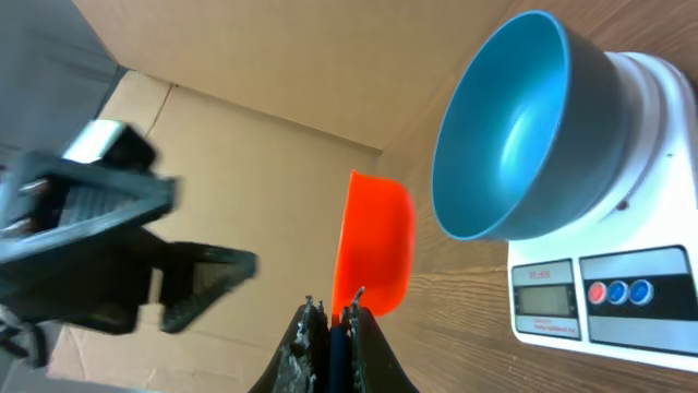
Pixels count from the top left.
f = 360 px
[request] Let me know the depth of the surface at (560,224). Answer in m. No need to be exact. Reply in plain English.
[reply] From the viewpoint of this photo, the surface at (560,224) is 0.23 m away.
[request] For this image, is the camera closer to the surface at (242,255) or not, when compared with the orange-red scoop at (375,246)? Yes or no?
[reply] No.
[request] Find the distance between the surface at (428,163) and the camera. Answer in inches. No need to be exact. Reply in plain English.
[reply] In this image, the depth of the surface at (428,163) is roughly 26 in.
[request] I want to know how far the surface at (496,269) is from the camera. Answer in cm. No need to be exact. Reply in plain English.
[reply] From the viewpoint of this photo, the surface at (496,269) is 38 cm away.
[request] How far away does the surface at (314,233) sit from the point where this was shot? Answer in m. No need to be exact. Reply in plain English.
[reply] The z-distance from the camera to the surface at (314,233) is 1.00 m.
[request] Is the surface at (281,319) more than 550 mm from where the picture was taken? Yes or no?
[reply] Yes.
